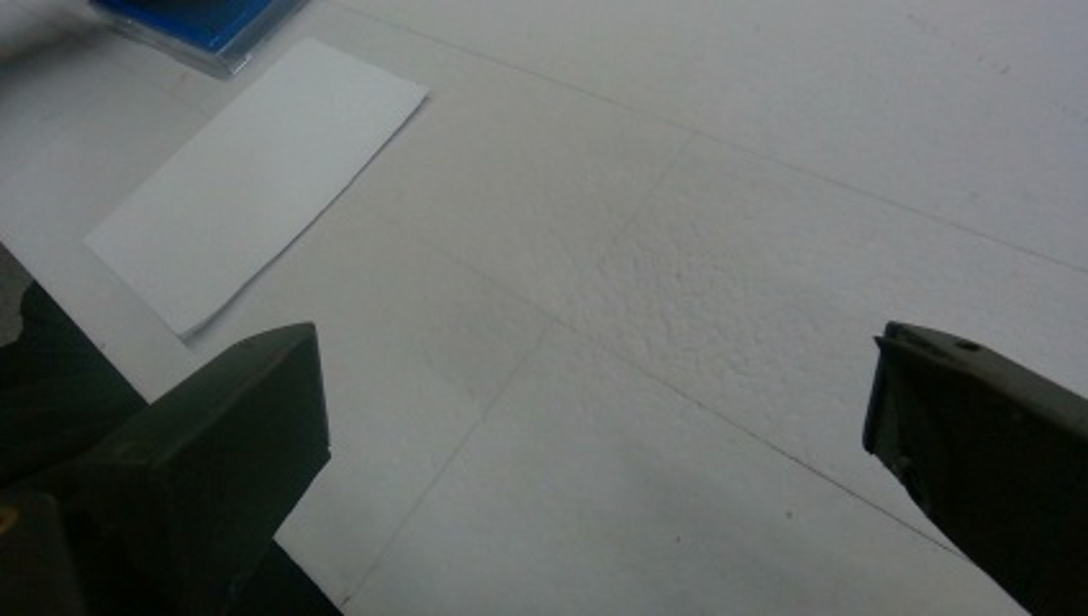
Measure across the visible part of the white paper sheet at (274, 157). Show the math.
Real span ≈ 14.4 cm
Endpoints: (137, 288), (369, 67)
Span in the image = sqrt((369 - 137)^2 + (288 - 67)^2) = 320 px
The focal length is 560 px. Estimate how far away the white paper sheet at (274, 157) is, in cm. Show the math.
Distance from the camera = focal length * real span / span in the image = 560 * 14.4 / 320 = 25.2 cm
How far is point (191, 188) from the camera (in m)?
0.256
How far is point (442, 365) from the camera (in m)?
0.188
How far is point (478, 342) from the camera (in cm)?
18.9
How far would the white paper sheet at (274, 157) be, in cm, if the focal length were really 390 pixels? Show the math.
Distance from the camera = focal length * real span / span in the image = 390 * 14.4 / 320 = 17.6 cm
